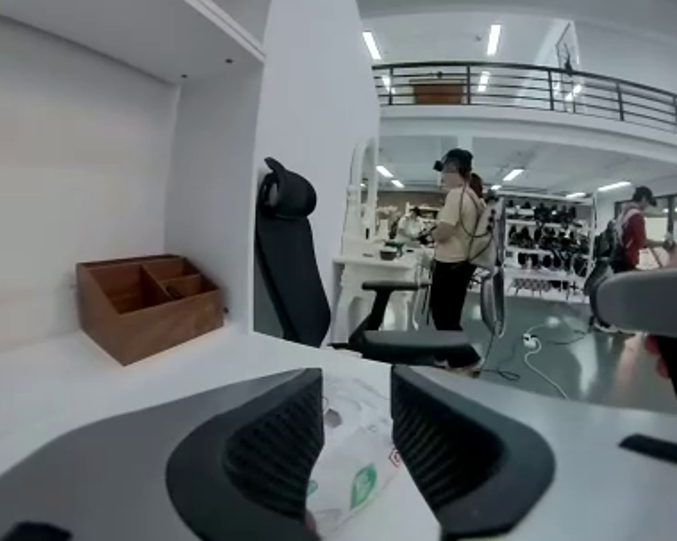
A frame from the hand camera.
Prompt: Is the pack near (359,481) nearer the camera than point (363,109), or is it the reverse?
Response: pack near (359,481)

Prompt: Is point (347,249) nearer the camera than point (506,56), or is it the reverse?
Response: point (347,249)

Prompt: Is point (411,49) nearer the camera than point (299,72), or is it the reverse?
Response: point (299,72)

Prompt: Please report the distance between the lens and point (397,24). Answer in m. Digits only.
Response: 3.30

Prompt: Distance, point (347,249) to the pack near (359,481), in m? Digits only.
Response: 1.47

